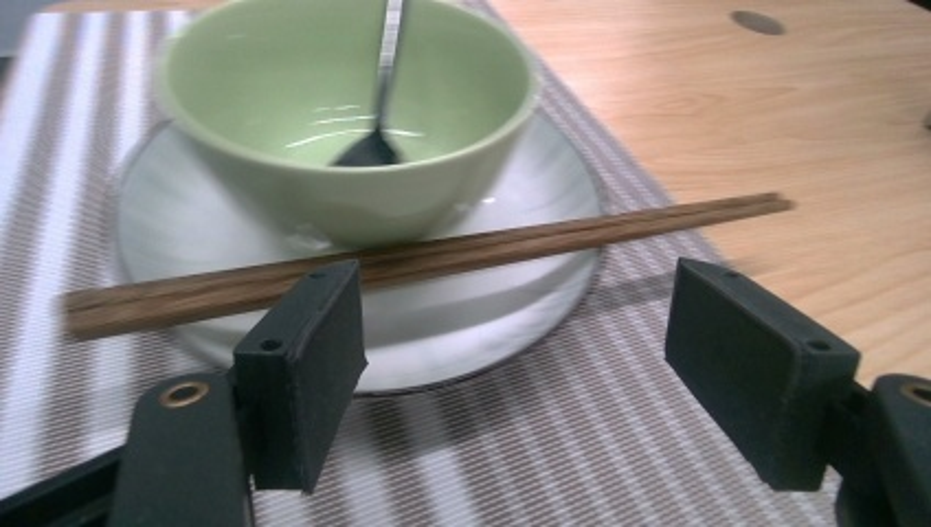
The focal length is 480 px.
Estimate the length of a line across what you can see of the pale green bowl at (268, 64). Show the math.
True size ~ 9.4 cm
Edges: (176, 122), (523, 122)
Apparent size = 523 - 176 = 347 px
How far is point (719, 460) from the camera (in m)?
0.159
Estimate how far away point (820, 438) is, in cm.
7.1
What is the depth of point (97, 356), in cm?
15.7
